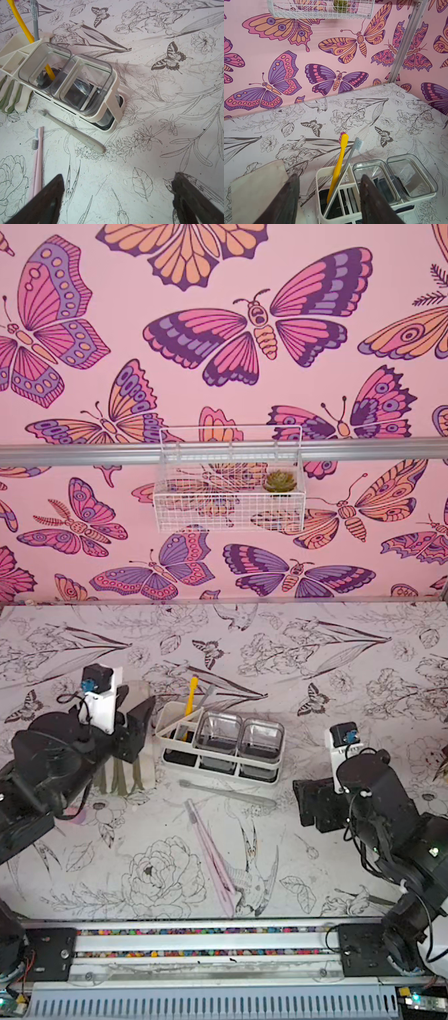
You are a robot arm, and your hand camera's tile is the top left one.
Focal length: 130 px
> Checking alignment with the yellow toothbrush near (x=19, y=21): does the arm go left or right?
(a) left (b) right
a
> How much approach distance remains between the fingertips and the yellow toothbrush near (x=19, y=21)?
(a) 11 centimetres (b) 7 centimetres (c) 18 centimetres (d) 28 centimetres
c
